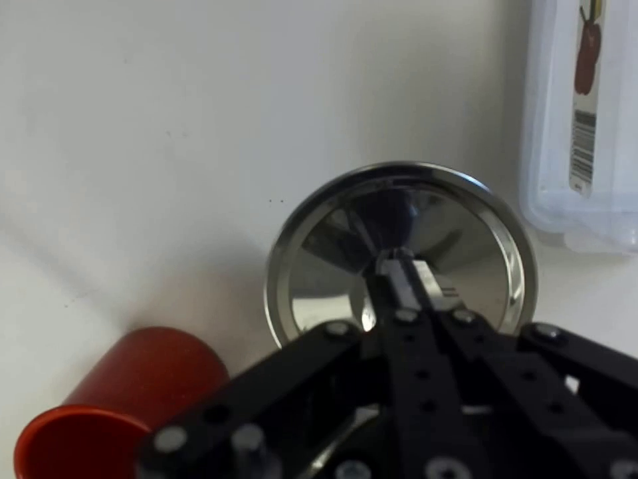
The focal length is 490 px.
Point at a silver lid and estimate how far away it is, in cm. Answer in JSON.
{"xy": [415, 208], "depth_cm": 17.5}
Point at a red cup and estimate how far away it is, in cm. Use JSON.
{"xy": [158, 371], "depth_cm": 24.6}
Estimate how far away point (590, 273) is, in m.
0.25
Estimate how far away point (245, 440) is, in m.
0.09
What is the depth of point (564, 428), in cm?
8.3
